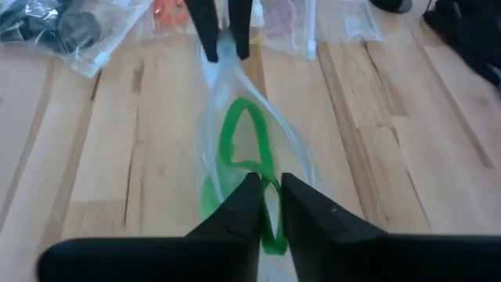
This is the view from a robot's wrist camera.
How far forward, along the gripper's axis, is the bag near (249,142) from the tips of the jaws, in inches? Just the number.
5.2
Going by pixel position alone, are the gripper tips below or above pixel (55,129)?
below
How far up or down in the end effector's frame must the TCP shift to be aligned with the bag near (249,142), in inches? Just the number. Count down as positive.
1.2
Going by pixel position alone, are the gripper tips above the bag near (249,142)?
no
